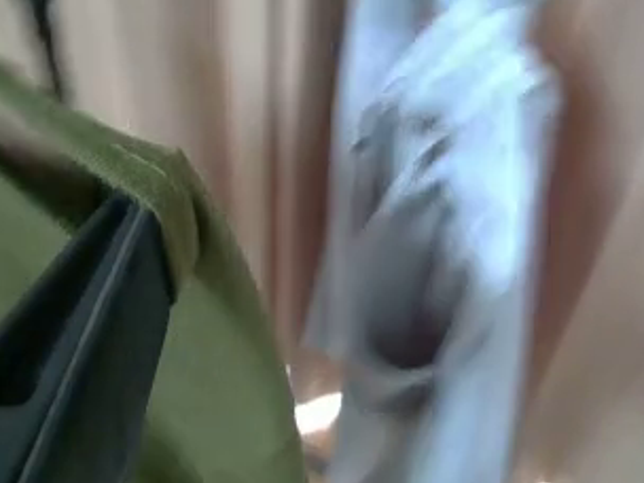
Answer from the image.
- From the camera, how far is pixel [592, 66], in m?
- 0.580 metres
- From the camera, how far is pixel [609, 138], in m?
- 0.622 metres
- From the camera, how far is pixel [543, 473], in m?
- 1.083 metres
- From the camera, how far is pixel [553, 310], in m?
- 0.813 metres
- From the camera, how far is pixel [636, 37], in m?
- 0.544 metres
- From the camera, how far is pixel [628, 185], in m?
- 0.647 metres
